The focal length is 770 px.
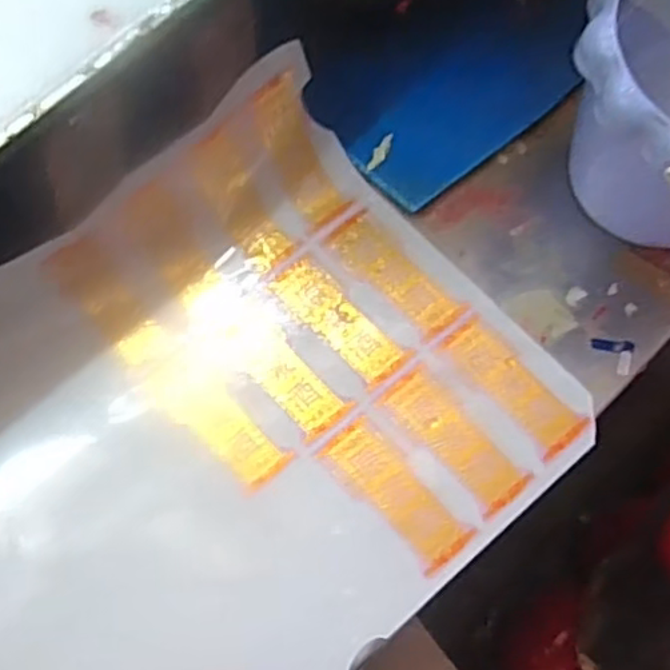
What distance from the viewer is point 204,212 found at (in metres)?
0.462

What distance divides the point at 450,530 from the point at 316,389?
4.38 inches

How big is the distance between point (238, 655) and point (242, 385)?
6.05 inches

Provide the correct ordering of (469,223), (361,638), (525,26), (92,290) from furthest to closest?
(525,26) → (469,223) → (92,290) → (361,638)

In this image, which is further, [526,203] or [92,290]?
[526,203]

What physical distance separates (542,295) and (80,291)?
0.277 meters

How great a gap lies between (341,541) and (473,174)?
0.833ft

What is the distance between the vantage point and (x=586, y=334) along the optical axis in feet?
1.601

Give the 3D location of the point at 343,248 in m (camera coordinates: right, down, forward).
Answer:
(0.003, -0.049, 0.494)

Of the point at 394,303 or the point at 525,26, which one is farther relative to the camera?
the point at 525,26

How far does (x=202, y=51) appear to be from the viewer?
16.09 inches

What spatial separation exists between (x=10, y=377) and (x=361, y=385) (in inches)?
8.05

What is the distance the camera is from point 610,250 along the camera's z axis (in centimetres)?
51.4

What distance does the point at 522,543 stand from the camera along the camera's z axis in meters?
1.018

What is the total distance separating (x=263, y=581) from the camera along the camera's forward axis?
1.312ft

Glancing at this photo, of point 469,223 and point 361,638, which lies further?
point 469,223

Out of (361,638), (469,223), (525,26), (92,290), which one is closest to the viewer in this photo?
(361,638)

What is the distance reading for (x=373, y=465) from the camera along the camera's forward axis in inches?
16.99

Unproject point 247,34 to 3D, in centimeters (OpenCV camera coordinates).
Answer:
(-4.9, -15.5, 44.0)

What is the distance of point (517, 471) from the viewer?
44.1 centimetres

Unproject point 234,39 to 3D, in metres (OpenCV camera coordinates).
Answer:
(-0.055, -0.149, 0.431)

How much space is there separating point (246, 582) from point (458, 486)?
13.1 cm

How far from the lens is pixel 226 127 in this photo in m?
0.452
